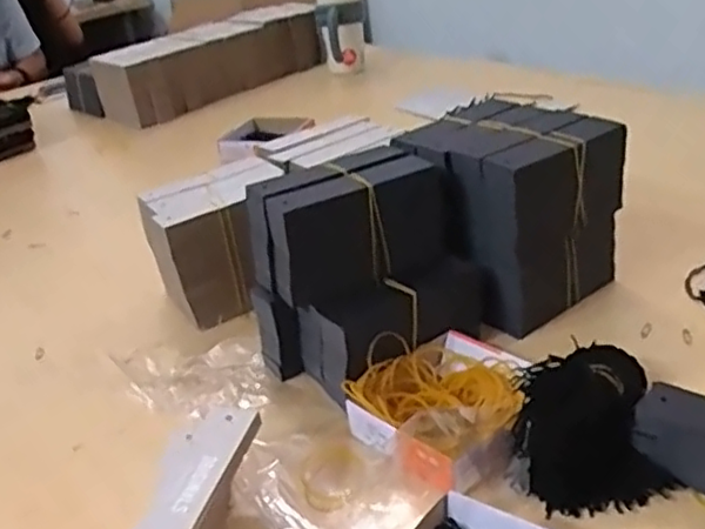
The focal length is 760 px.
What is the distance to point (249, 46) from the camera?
1323 millimetres

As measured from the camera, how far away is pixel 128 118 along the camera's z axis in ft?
3.897

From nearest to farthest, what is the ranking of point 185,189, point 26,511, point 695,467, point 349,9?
point 695,467 < point 26,511 < point 185,189 < point 349,9

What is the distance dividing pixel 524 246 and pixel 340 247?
5.50 inches

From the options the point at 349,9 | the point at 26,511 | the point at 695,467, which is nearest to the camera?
the point at 695,467

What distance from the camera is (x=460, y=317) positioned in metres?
0.582

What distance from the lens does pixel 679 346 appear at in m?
0.568

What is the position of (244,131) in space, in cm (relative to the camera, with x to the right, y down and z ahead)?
(-15.1, -18.7, 105.7)

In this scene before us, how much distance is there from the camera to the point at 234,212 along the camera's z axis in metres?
0.638

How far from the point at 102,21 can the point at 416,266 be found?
7.242 feet

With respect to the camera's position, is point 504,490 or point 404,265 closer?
point 504,490

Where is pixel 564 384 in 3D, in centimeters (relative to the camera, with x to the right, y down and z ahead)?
(13.0, 7.4, 46.4)

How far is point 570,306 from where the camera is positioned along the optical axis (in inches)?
24.75

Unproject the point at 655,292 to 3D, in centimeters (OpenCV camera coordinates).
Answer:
(25.3, 2.3, 63.1)

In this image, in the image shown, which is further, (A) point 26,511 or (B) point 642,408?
(A) point 26,511

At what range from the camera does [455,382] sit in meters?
0.535

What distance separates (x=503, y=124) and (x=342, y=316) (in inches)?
8.13

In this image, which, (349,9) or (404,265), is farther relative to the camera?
(349,9)

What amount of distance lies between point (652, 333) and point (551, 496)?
7.92 inches

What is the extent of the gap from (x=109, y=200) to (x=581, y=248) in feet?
2.364

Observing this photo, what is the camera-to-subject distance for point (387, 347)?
53.3cm

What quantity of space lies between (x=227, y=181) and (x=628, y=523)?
427 mm

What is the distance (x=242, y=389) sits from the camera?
54.3 centimetres
